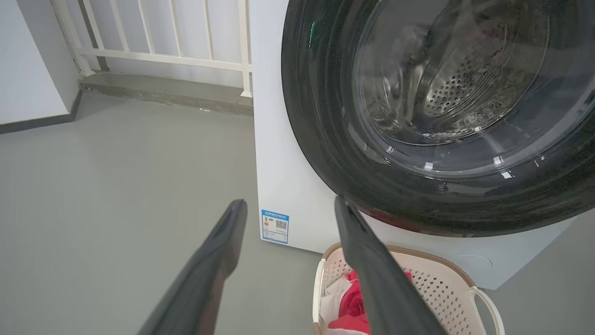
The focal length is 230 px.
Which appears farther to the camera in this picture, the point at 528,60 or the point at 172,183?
the point at 172,183

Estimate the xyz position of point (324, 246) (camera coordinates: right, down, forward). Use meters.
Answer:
(0.065, 0.197, 0.525)

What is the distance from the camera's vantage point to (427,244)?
0.445 m

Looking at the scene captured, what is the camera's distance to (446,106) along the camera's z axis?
0.339 metres

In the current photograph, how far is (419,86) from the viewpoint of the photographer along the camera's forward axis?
1.089 ft

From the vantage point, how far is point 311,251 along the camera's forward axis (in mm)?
559

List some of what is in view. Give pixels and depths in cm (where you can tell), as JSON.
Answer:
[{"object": "white railing", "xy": [167, 58], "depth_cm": 106.3}, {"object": "blue label", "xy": [275, 225], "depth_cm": 52.2}, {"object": "door glass", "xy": [442, 92]}]

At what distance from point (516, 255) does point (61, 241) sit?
1.018 m

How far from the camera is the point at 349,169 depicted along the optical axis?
1.184 feet

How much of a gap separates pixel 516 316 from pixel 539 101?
466mm

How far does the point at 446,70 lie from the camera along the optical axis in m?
0.313

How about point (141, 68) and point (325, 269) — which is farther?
point (141, 68)

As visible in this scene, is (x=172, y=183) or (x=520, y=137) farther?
(x=172, y=183)

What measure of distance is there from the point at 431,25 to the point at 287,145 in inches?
10.34

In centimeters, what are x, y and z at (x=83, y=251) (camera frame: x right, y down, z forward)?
(-51.0, 21.4, 52.3)

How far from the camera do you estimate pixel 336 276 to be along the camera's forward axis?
1.483 ft

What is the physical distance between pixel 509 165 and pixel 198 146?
93.9cm

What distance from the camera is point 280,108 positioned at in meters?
0.354
